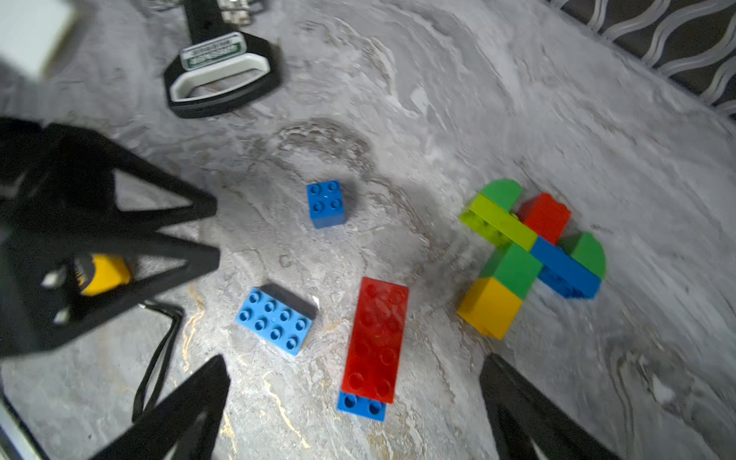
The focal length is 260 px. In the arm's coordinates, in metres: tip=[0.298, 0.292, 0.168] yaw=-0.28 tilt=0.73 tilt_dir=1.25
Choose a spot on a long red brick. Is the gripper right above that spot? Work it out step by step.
Long red brick: pixel (376, 338)
Spot straight below the gripper: (353, 344)
Gap right in the image: about 0.014 m
Gap up in the image: about 0.003 m
Image right, in the arm's axes = (cos(yaw), sin(yaw)) = (cos(-0.28), sin(-0.28)) = (0.961, -0.276)
Image up, in the arm's axes = (-sin(yaw), cos(yaw)) = (0.276, 0.961)
Move = gap right * image right + gap up * image up = 0.014 * (0.961, -0.276) + 0.003 * (0.276, 0.961) = (0.014, -0.001) m
New position = tip + move = (0.298, 0.292) + (0.014, -0.001) = (0.312, 0.291) m
Length of the move = sqrt(0.014^2 + (-0.001)^2) = 0.014 m
Lined up (within 0.02 m)? 0.014 < 0.02, so yes
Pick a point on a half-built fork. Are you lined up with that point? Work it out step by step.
Half-built fork: pixel (529, 246)
Spot straight below the gripper: (353, 344)
Gap right in the image: about 0.164 m
Gap up in the image: about 0.070 m
Image right, in the arm's axes = (cos(yaw), sin(yaw)) = (cos(-0.28), sin(-0.28)) = (0.961, -0.276)
Image up, in the arm's axes = (-sin(yaw), cos(yaw)) = (0.276, 0.961)
Move = gap right * image right + gap up * image up = 0.164 * (0.961, -0.276) + 0.070 * (0.276, 0.961) = (0.177, 0.022) m
New position = tip + move = (0.298, 0.292) + (0.177, 0.022) = (0.475, 0.314) m
Length of the move = sqrt(0.177^2 + 0.022^2) = 0.178 m
Lined up (within 0.02 m)? 0.178 >= 0.02, so no
